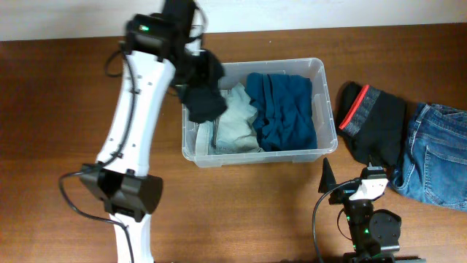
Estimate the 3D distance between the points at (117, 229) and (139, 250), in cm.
6.1
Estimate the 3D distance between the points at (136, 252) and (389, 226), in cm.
46.1
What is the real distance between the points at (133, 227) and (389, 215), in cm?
45.7
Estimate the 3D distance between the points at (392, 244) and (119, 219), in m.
0.476
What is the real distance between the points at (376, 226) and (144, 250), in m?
0.433
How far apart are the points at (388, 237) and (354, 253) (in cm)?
13.8
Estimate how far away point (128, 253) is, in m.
0.611
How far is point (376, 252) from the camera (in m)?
0.600
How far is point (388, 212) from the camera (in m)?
0.612
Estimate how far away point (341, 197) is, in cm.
70.9
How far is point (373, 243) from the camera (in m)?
0.611
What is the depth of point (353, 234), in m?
0.683
